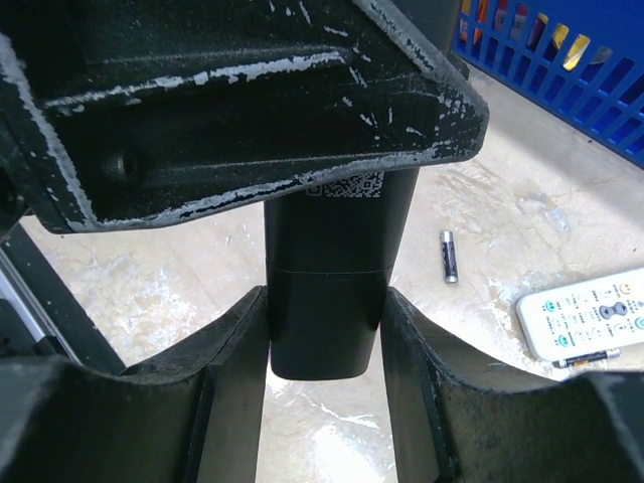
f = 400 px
Input: Would the spot at 561,63 be more than 600 mm from the camera in this shot?
(A) No
(B) Yes
Output: A
Input: The spot at 478,278 — depth?
(A) 188 mm
(B) 901 mm
(C) 317 mm
(D) 535 mm
Output: C
Input: Identify whichever of the spot at 323,78 and the spot at 493,47 lies farther from the camera.
(A) the spot at 323,78
(B) the spot at 493,47
Output: B
Input: What's the distance from my viewpoint to the spot at 463,20?
(A) 325 mm
(B) 562 mm
(C) 188 mm
Output: A
Input: camera to the spot at 376,306 distance pls
(A) 269 mm
(B) 68 mm
(C) 135 mm
(D) 34 mm
Output: C
